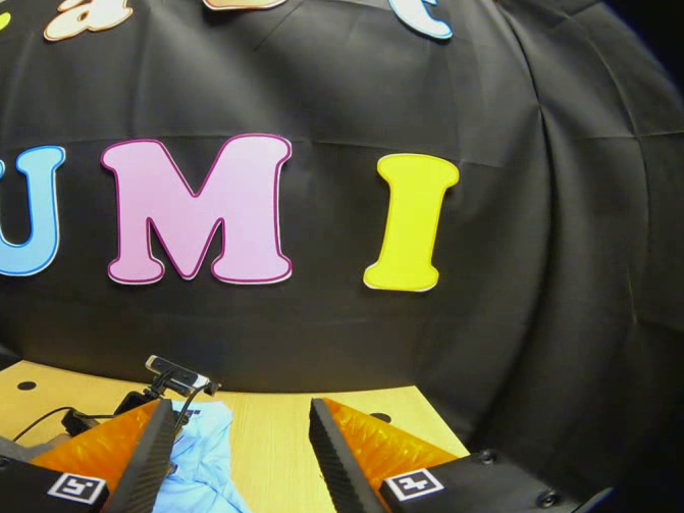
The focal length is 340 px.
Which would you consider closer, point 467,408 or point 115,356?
point 115,356

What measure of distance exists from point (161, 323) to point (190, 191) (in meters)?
0.32

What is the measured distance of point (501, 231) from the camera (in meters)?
0.71

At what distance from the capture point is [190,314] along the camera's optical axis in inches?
23.42

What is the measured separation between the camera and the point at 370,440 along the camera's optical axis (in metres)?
0.11

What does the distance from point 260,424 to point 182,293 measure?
347mm

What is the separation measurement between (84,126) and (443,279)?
841 mm

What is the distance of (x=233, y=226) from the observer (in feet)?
1.87

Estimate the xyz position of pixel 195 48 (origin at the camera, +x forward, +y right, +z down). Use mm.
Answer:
(493, -257, -495)

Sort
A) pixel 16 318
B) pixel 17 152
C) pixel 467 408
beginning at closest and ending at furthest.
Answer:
1. pixel 17 152
2. pixel 16 318
3. pixel 467 408

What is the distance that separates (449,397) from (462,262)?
39.4 cm

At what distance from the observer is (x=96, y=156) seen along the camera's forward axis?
468 millimetres

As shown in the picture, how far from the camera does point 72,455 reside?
0.06 metres

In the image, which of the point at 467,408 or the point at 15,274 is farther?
the point at 467,408

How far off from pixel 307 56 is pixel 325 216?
1.254 feet

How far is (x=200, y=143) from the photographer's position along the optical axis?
528 mm

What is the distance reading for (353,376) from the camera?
731mm

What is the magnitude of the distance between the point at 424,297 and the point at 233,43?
0.73 metres

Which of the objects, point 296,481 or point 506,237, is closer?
point 296,481

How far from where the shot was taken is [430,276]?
0.69 metres

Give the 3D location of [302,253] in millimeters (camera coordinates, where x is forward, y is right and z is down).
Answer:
(618, -75, -7)

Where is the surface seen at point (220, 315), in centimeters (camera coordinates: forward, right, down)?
(61.2, -23.9, 13.7)

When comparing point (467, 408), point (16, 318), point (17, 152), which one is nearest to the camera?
point (17, 152)
